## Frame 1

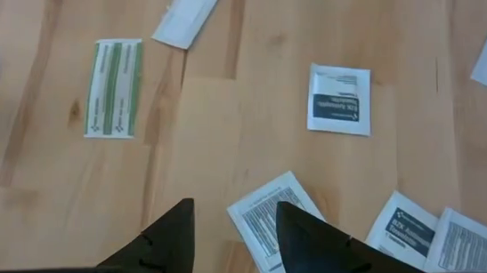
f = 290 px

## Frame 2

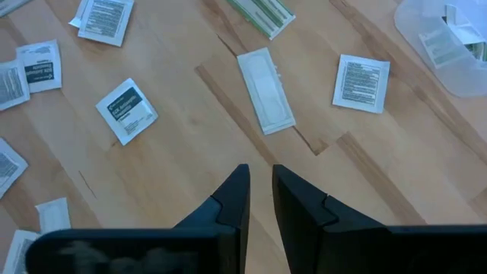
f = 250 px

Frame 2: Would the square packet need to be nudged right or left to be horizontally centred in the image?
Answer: Left
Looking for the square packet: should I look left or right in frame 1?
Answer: Right
